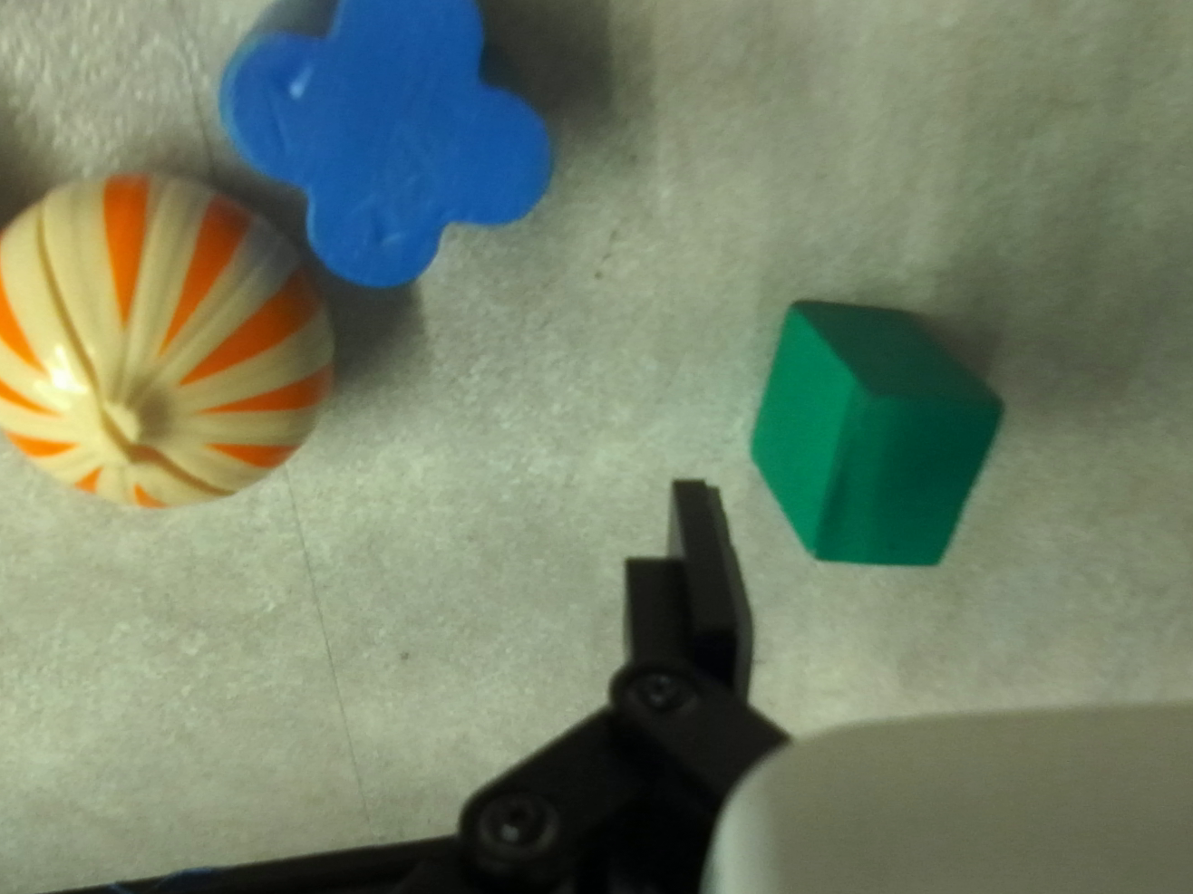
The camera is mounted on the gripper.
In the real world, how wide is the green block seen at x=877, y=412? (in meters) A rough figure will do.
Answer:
0.05 meters
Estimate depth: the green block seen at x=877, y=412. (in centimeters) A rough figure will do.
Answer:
17 centimeters
